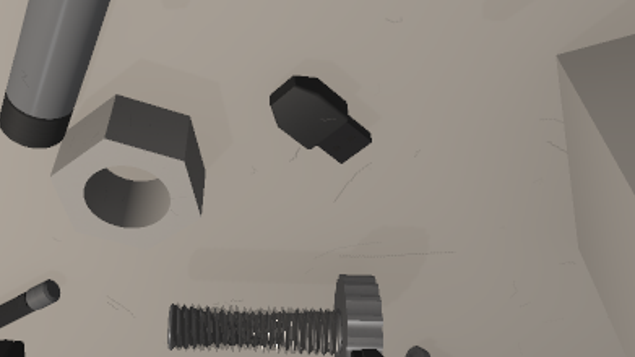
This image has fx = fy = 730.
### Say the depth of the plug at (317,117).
7.9 inches

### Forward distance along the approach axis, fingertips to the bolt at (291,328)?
2.7 inches

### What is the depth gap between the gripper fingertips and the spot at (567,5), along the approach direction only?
2.1 inches

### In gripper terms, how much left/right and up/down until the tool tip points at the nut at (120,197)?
left: 1.0 inches, up: 0.3 inches

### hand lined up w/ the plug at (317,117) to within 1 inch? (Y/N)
N

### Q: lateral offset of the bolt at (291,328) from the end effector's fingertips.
right: 1.1 inches

